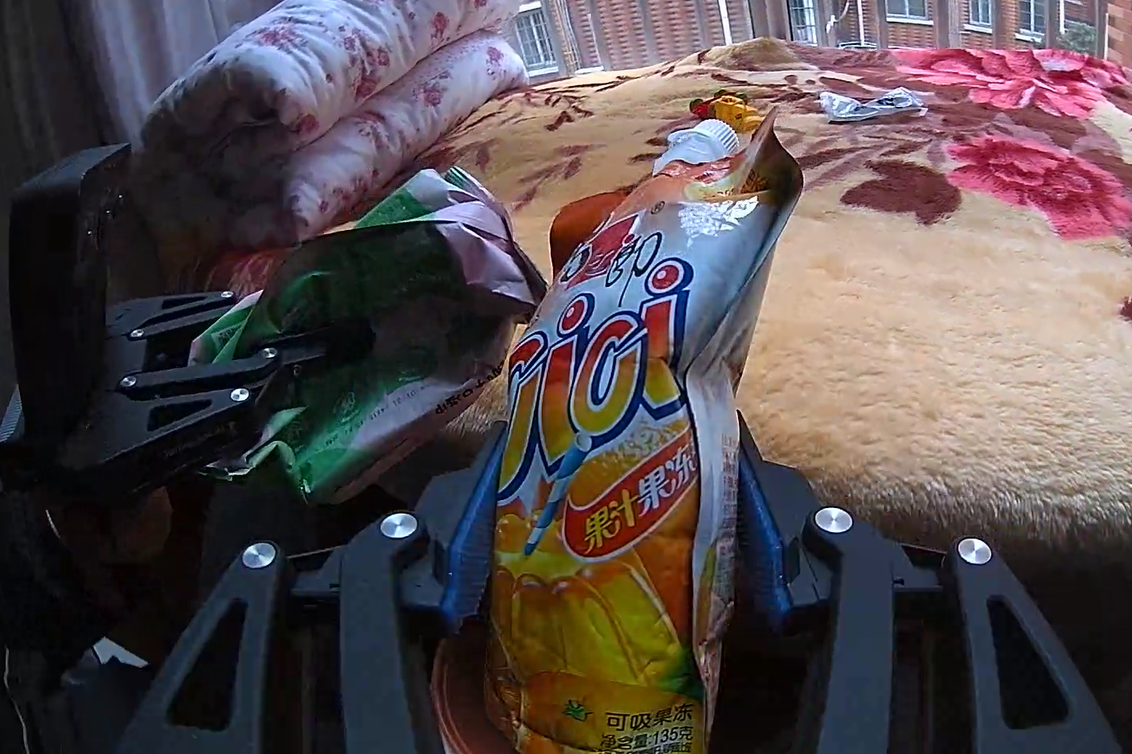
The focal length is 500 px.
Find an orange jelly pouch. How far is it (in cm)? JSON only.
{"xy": [614, 395], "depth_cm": 9.0}
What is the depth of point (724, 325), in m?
0.098
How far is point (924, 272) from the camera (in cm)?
24.9
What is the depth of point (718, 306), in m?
0.096
